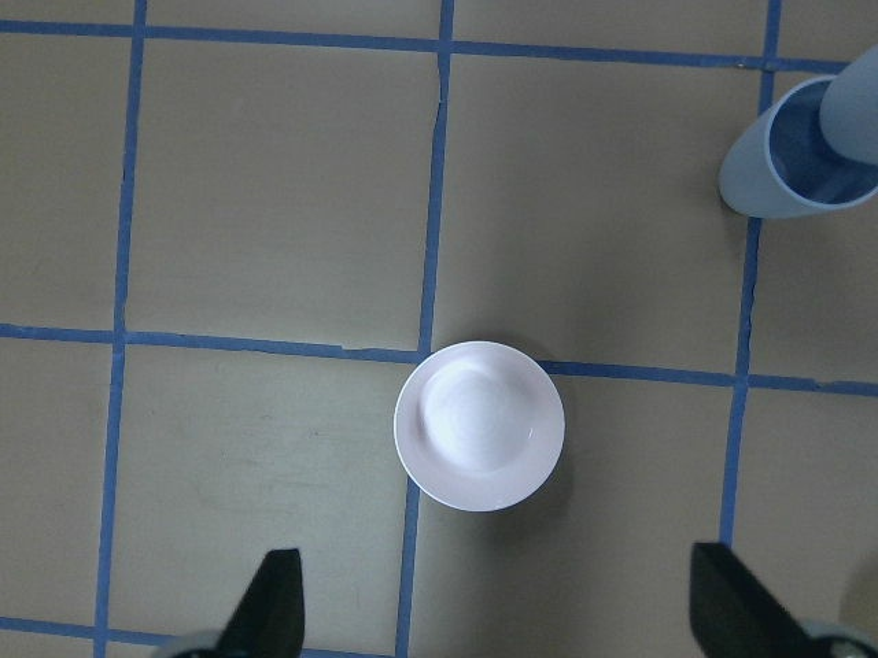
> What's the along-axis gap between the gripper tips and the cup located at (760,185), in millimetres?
261
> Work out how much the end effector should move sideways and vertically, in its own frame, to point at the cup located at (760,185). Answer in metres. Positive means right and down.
0.188, -0.122
